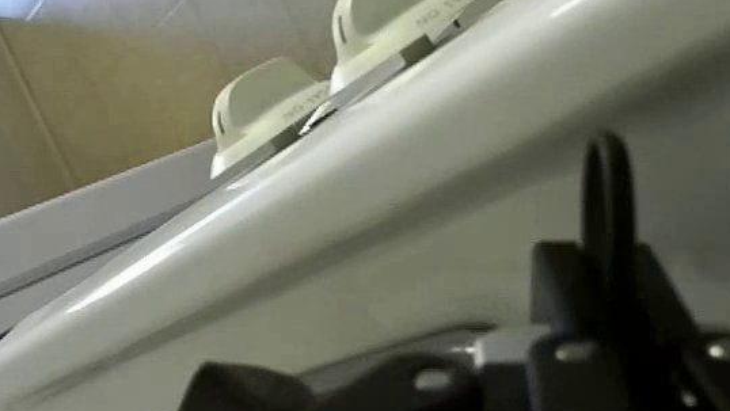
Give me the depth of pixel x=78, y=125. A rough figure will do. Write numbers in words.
two hundred forty centimetres

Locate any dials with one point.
x=386, y=12

